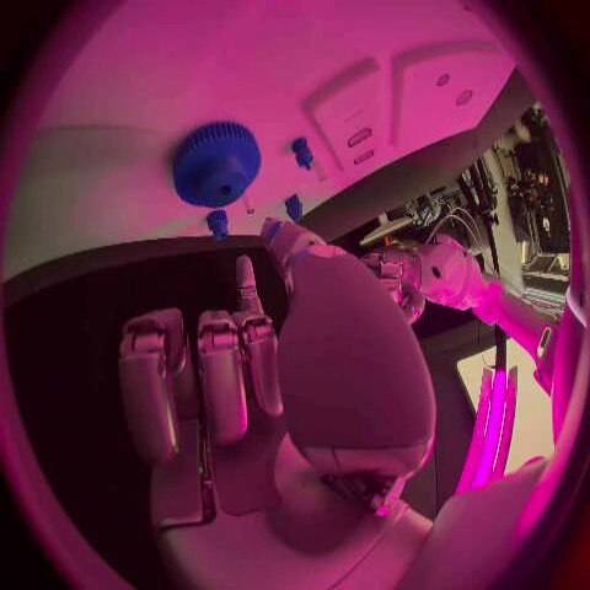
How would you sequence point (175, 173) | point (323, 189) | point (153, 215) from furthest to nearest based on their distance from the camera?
point (323, 189) → point (153, 215) → point (175, 173)

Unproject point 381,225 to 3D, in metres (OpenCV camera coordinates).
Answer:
(0.859, -0.527, 1.368)

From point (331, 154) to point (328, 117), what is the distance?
0.190 ft

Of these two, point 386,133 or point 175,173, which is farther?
point 386,133

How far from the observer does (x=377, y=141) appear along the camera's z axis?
0.406 ft

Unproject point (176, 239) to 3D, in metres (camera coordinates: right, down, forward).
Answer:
(-0.135, -0.054, 0.165)

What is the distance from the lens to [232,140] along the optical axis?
0.076 meters

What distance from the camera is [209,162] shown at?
7.8 cm

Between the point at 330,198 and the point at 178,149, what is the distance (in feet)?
0.756

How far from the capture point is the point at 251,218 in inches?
8.12

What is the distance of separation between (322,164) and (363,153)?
1.73 inches

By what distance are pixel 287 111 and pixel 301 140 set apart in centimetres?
3.1

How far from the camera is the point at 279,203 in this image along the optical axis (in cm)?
20.1

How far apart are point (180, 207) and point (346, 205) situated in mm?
303

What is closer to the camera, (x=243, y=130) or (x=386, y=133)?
(x=243, y=130)

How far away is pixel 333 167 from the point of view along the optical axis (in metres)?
0.164

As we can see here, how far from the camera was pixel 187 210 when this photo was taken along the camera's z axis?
13.0 centimetres

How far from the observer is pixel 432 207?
0.830 meters

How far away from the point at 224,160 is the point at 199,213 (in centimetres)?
8.3

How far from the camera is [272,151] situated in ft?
0.372

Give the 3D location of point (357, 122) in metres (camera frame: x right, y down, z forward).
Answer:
(0.051, -0.106, 0.094)

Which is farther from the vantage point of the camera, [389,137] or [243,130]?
[389,137]

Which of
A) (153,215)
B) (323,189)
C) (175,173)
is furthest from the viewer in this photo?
(323,189)
